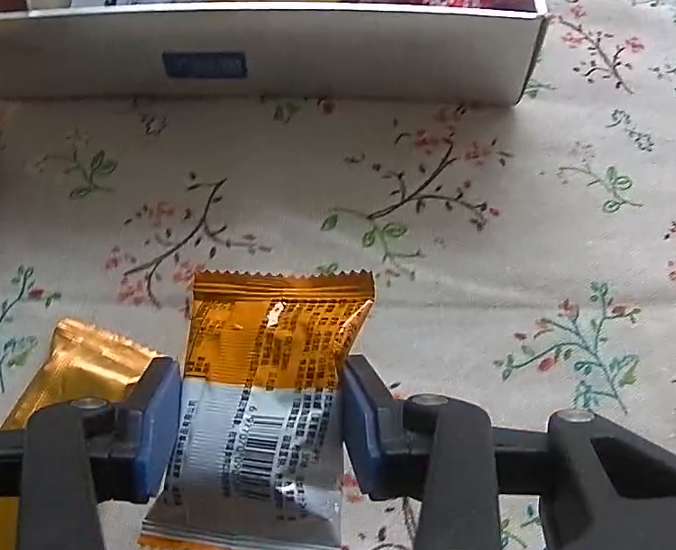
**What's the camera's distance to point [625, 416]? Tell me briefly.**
The range from the camera to point [625, 416] is 8 inches.

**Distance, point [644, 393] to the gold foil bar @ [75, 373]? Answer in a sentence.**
Taking depth into account, point [644, 393] and the gold foil bar @ [75, 373] are 7 inches apart.

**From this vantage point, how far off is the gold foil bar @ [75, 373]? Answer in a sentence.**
In camera coordinates, the gold foil bar @ [75, 373] has a depth of 7 inches.

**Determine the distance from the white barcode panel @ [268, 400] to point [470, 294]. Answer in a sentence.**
The real-world distance between the white barcode panel @ [268, 400] and point [470, 294] is approximately 4 inches.

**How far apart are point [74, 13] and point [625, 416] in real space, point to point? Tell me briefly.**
Straight-line distance, point [74, 13] to point [625, 416]: 9 inches.

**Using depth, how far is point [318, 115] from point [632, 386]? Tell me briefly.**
From point [318, 115] to point [632, 386] it is 6 inches.

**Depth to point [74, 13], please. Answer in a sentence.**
Relative to the camera, point [74, 13] sits at a depth of 9 inches.

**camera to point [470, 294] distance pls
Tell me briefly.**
The camera's distance to point [470, 294] comes out to 9 inches.

